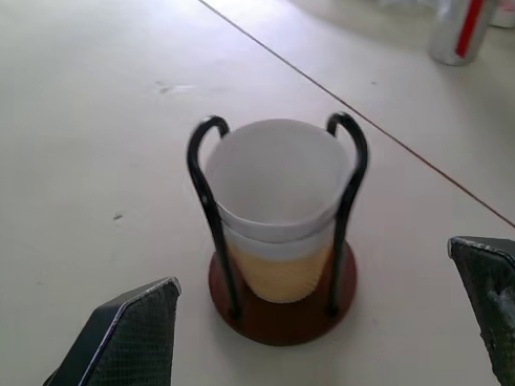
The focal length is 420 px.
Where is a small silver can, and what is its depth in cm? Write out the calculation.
Position in the image: (464, 20)
Endpoints: (436, 24), (484, 34)
Apparent size = sqrt((484 - 436)**2 + (34 - 24)**2) = 49 px
Actual size ~ 4.5 cm
Depth = focal length * actual size / apparent size = 420 * 4.5 / 49 = 38.6 cm
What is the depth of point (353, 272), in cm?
27.9
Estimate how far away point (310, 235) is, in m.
0.195
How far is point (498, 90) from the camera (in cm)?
39.5
